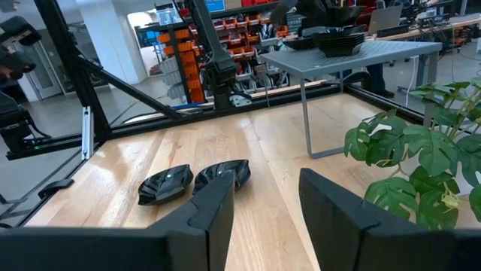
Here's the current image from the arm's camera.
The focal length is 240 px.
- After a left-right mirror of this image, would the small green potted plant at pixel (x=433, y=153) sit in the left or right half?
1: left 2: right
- 1
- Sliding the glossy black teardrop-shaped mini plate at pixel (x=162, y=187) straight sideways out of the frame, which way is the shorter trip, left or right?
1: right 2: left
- 2
